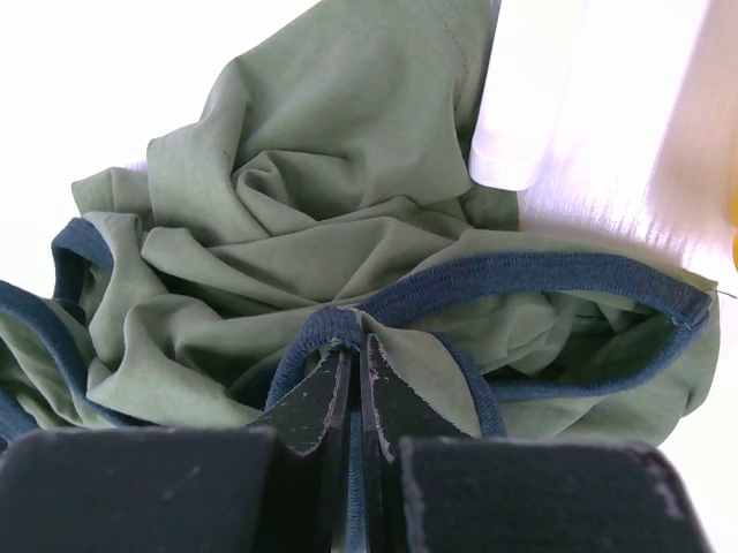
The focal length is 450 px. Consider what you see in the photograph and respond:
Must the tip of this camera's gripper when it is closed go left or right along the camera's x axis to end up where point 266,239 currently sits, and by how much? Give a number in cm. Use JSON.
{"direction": "left", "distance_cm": 3.7}

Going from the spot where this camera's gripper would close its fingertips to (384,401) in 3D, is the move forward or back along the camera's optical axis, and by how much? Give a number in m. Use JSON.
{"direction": "back", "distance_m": 0.060}

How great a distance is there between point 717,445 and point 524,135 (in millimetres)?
162

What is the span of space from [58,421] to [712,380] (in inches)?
11.75

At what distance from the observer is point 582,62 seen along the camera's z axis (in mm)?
178

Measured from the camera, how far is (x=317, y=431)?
7.3 centimetres

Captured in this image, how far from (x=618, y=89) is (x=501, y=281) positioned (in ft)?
0.305

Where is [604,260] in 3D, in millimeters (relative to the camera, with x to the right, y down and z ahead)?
(83, -7, 158)

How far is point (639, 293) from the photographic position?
0.507 ft

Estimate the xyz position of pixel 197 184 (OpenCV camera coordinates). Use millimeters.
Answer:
(-71, -40, 187)

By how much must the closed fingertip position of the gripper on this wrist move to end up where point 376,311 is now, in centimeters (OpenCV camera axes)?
(0.6, -0.9, 0.9)

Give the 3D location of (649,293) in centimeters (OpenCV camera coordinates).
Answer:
(9.6, 0.4, 15.3)

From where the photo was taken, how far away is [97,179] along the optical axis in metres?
0.238

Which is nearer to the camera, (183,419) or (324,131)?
(183,419)

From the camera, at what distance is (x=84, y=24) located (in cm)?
25.0

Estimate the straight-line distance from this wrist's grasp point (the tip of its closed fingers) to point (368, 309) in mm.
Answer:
14

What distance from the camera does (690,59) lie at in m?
0.167

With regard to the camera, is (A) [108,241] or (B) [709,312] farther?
(A) [108,241]

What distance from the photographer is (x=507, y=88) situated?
0.172 metres

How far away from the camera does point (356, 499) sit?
0.349 feet

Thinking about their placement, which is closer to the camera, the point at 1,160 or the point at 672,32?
the point at 672,32

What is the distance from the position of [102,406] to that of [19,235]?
0.201 m

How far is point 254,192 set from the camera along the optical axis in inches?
6.98

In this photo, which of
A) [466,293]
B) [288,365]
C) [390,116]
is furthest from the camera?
[390,116]

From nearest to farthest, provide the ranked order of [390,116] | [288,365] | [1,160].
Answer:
[288,365] → [390,116] → [1,160]

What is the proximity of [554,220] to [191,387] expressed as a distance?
16.1 centimetres

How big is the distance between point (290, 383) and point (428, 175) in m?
0.096
